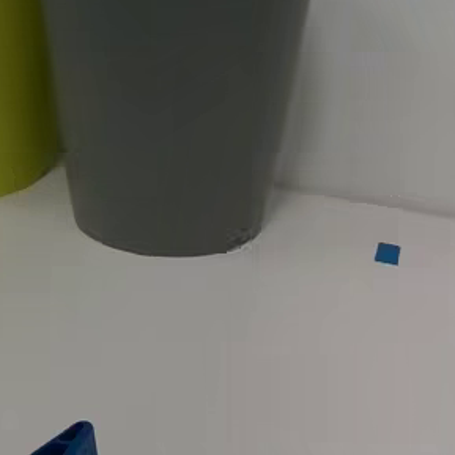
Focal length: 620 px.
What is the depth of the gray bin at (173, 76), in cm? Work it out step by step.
Physical span ≈ 16.1 cm
Edge pixels: (54, 68), (286, 106)
Span in the image = √((286 - 54)² + (106 - 68)²) = 235 px
Distance from the camera = focal length × physical span / span in the image = 620 × 16.1 / 235 = 42.5 cm
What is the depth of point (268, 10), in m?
0.392
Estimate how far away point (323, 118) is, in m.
0.585
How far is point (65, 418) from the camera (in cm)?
30.4
